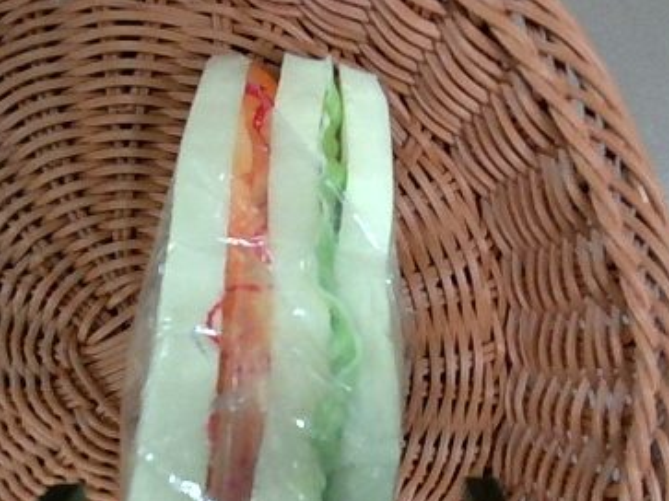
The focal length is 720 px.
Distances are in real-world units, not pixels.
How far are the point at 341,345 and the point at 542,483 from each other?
0.094 m

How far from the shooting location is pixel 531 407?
205 mm

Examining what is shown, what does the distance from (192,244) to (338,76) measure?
6.4 centimetres

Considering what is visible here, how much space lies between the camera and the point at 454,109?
19.3cm

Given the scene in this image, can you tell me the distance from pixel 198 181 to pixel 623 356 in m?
0.111

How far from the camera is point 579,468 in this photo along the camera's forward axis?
0.616ft

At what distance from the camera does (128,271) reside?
0.220 metres

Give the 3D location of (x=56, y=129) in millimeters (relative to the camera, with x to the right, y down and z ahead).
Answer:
(-81, -35, 215)

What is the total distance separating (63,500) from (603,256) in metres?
0.130

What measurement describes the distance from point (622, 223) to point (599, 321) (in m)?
0.028

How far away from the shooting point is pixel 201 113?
0.173 meters

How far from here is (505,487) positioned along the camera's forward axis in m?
0.213

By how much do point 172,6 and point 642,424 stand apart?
0.554 ft

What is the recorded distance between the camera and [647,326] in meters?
0.165

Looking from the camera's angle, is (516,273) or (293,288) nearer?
(293,288)

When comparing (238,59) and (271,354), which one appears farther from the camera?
(238,59)

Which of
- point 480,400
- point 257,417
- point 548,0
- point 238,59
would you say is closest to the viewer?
point 257,417

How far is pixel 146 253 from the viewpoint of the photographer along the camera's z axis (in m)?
0.218

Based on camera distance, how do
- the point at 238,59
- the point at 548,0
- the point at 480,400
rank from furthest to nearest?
the point at 480,400
the point at 238,59
the point at 548,0

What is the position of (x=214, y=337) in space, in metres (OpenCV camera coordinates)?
(-0.023, 0.017, 0.137)

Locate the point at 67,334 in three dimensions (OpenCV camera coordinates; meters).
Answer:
(-0.082, 0.026, 0.223)

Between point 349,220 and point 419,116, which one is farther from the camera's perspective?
point 419,116

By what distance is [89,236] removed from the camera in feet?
0.719
